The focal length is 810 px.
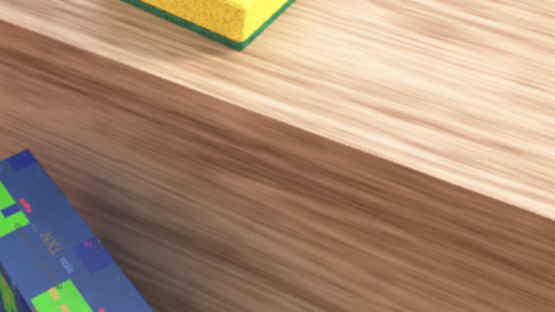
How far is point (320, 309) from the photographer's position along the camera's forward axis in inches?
21.17

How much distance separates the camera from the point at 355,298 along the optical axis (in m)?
0.52

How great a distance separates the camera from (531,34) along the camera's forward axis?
0.52 meters

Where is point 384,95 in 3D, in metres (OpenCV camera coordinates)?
(0.058, -0.034, 0.465)

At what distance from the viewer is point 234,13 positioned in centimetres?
46.3

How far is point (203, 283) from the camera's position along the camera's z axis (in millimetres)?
577

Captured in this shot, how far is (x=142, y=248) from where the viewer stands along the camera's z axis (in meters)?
0.58

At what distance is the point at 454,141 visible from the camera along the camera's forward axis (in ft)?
1.46

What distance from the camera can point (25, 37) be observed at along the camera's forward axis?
48.5 centimetres

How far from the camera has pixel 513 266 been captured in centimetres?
44.3
